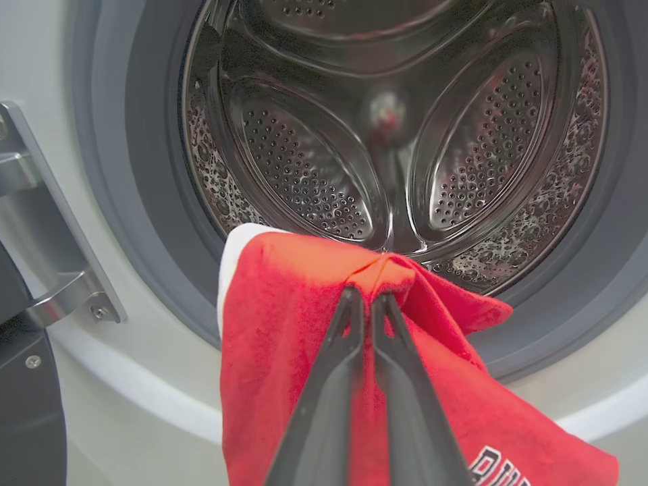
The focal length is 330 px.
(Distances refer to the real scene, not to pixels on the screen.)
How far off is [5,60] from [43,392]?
179 millimetres

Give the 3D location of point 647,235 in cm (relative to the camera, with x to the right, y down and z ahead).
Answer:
(17.5, -0.4, 15.5)

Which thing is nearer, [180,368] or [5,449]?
[5,449]

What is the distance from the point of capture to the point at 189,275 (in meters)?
0.233

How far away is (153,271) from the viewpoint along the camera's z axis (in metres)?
0.229

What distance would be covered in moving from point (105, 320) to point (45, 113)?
0.142m

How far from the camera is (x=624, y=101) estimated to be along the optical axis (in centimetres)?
15.9

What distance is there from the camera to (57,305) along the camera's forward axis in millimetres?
209

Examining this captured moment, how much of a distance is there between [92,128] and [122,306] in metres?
0.125

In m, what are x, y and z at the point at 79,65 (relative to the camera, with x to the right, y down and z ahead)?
(-0.118, -0.086, 0.171)

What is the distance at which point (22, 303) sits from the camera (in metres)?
0.192

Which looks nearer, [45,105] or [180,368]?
[45,105]

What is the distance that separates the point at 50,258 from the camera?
0.732 ft

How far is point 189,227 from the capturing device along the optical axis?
236 mm

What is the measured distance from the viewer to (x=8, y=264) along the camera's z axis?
0.187 m

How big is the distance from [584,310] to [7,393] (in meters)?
0.335
